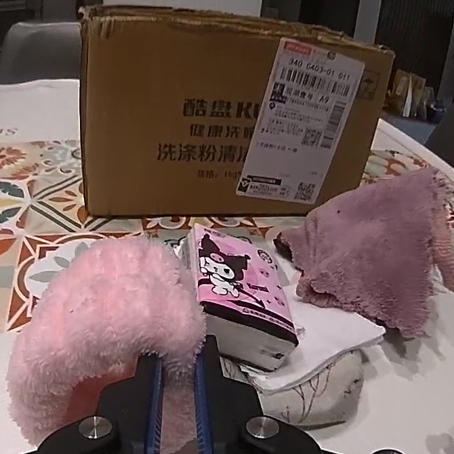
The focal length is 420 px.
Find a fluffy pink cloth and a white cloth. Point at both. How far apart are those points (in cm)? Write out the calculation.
Fluffy pink cloth: pixel (123, 299), depth ≈ 11.2 cm
White cloth: pixel (331, 333), depth ≈ 20.6 cm
Gap in the image plane ≈ 10.1 cm
Depth gap = 20.6 - 11.2 = 9.4 cm
Total distance = √(gap in the image plane² + depth gap²) = √(10.1² + 9.4²) = 13.8 cm
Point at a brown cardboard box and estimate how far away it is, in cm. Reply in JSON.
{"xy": [165, 76], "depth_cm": 25.7}
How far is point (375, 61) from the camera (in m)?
0.268
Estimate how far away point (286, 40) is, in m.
0.252
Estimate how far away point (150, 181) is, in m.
0.303
